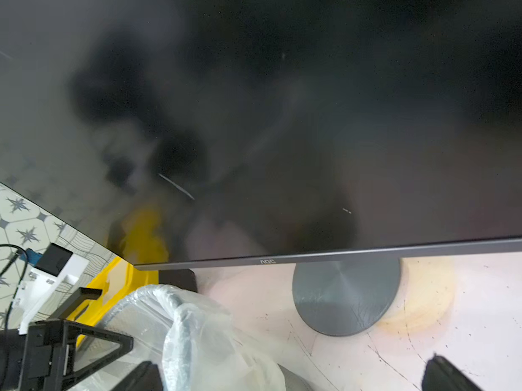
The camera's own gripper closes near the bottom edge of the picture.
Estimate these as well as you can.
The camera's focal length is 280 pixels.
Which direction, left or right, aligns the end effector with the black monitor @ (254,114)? Left
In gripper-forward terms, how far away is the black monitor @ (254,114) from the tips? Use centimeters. 13.2 cm
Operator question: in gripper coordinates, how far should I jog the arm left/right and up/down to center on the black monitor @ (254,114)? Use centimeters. Left 2.4 cm and up 5.8 cm
